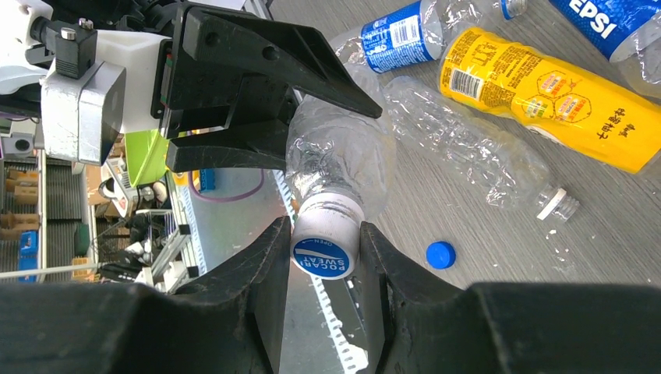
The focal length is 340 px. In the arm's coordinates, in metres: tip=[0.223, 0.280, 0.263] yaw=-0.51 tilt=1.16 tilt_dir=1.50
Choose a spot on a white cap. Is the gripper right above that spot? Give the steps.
White cap: at (326, 230)
Spot straight below the gripper: (325, 226)
Gap right in the image ~ 0.007 m
Gap up in the image ~ -0.001 m
Image right, in the arm's axes = (cos(yaw), sin(yaw)) = (cos(-0.51), sin(-0.51)) = (0.873, -0.488)
Image up, in the arm's axes = (-sin(yaw), cos(yaw)) = (0.488, 0.873)
Move = gap right * image right + gap up * image up = 0.007 * (0.873, -0.488) + (-0.001) * (0.488, 0.873) = (0.006, -0.004) m
New position = tip + move = (0.223, 0.280) + (0.006, -0.004) = (0.229, 0.276) m
Length of the move = sqrt(0.006**2 + (-0.004)**2) = 0.007 m
Lined up (within 0.02 m)? 0.007 < 0.02, so yes
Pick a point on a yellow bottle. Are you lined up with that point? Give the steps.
Yellow bottle: at (499, 77)
Spot straight below the gripper: (325, 226)
Gap right in the image ~ 0.021 m
Gap up in the image ~ 0.120 m
Image right, in the arm's axes = (cos(yaw), sin(yaw)) = (cos(-0.51), sin(-0.51)) = (0.873, -0.488)
Image up, in the arm's axes = (-sin(yaw), cos(yaw)) = (0.488, 0.873)
Move = gap right * image right + gap up * image up = 0.021 * (0.873, -0.488) + 0.120 * (0.488, 0.873) = (0.077, 0.095) m
New position = tip + move = (0.223, 0.280) + (0.077, 0.095) = (0.300, 0.375) m
Length of the move = sqrt(0.077**2 + 0.095**2) = 0.122 m
Lined up (within 0.02 m)? 0.122 >= 0.02, so no
